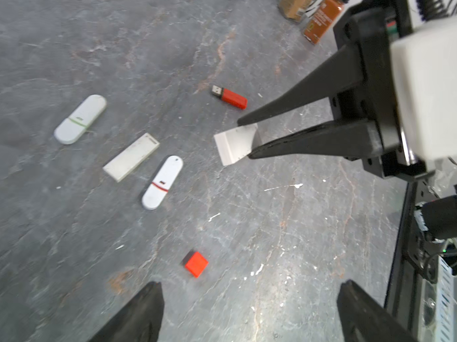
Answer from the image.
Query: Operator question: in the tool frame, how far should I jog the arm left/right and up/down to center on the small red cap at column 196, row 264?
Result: The alignment correction needed for the small red cap at column 196, row 264 in the gripper's frame is 5.1 cm left and 8.7 cm down.
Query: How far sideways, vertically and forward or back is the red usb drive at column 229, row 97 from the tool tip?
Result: Travel 2.9 cm left, 2.5 cm up and 26.3 cm forward.
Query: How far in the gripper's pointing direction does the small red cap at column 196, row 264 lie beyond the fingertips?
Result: Approx. 8.7 cm.
